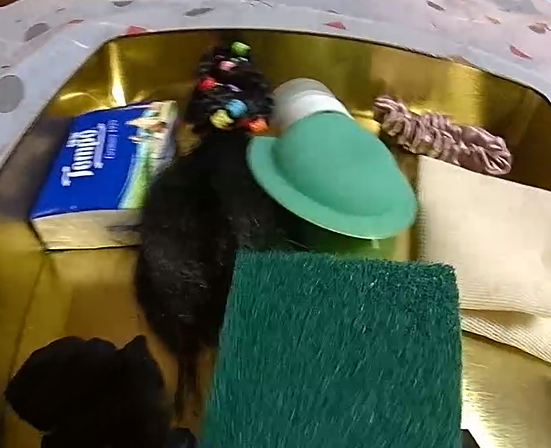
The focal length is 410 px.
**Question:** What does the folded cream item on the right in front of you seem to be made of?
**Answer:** Fabric

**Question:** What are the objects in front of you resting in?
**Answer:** A shiny gold-coloured tray

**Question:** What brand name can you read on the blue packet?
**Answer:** Tempo

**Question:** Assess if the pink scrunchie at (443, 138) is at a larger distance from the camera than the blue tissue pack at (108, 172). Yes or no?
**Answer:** yes

